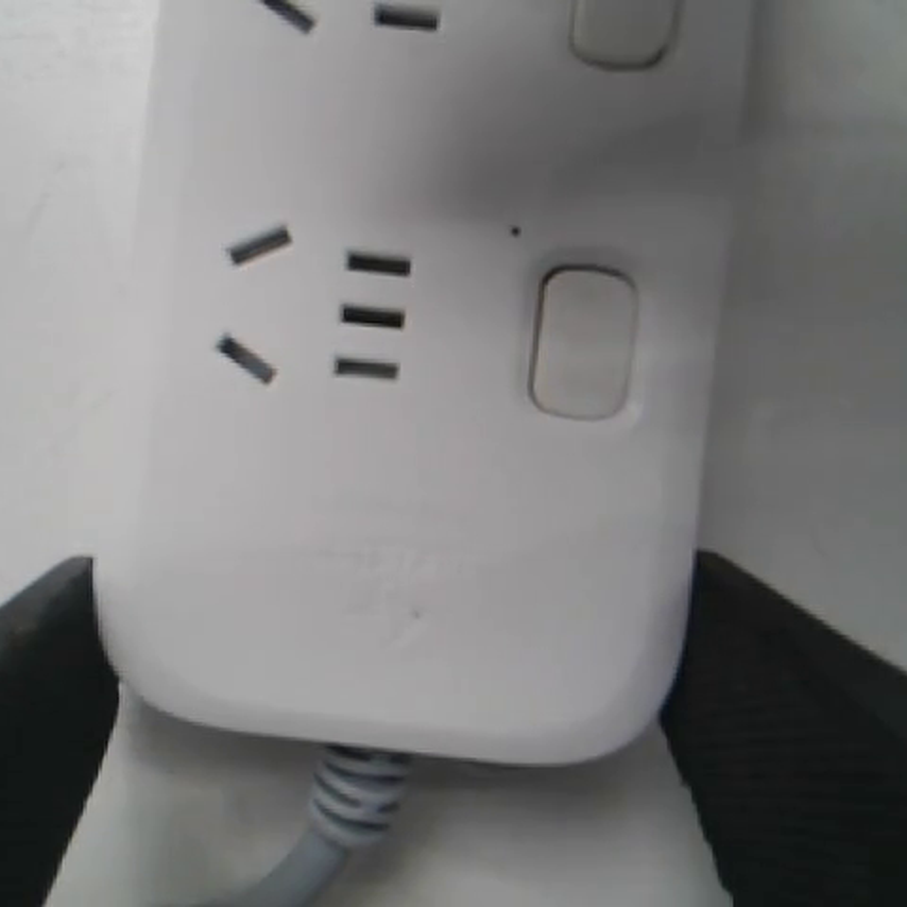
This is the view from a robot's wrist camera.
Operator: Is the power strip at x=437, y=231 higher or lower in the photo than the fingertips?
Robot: higher
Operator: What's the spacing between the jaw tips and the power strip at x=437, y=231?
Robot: ~5.4 cm
